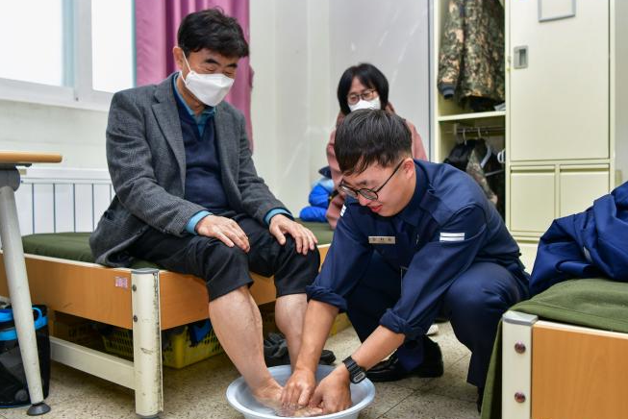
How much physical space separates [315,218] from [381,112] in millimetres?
1327

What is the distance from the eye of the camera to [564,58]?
2.20 metres

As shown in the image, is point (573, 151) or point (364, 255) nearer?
point (364, 255)

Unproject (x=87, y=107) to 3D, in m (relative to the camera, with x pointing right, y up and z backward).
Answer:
(-0.97, 0.44, -2.27)

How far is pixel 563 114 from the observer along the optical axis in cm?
220

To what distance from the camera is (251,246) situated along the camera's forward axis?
4.53 feet

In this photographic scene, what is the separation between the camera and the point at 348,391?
1.05 m

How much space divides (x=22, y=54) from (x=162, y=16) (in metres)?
0.62

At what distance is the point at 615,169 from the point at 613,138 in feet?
0.50

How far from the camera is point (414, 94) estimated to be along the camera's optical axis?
3.08 m

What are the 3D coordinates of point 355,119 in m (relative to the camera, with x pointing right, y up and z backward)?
(0.08, 0.18, -1.08)

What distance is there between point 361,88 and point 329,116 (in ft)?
4.42

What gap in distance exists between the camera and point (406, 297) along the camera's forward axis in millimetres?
1039

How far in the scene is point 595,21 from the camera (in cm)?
213

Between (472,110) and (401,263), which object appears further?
(472,110)

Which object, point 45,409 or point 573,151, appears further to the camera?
point 573,151

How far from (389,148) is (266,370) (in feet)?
1.78

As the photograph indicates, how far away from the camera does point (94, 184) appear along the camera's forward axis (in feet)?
7.39

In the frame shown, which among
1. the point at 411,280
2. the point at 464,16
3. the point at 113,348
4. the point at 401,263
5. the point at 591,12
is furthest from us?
the point at 464,16

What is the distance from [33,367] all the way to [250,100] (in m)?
2.00

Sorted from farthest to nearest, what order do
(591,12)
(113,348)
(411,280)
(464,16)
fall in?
(464,16) > (591,12) > (113,348) > (411,280)

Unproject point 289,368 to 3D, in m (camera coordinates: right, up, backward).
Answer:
(-0.06, -0.38, -1.24)

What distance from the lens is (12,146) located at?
6.66 feet
